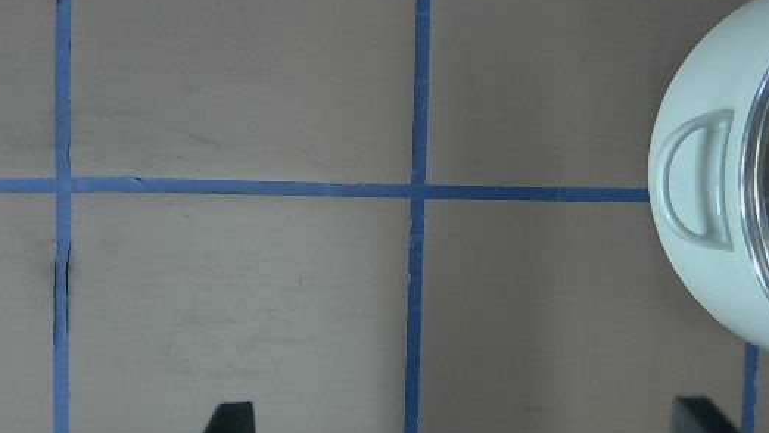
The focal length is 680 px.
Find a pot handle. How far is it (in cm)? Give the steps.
Pixel: (716, 122)
Edges: (651, 178), (724, 179)
Size in the image = √((724 - 651)² + (179 - 178)²) = 73 px
Physical size ≈ 4.0 cm
Distance = focal length · physical size / size in the image = 680 · 4.0 / 73 = 37.3 cm
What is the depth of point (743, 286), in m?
0.356
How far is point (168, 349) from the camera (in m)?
0.467
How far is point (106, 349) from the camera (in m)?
0.465
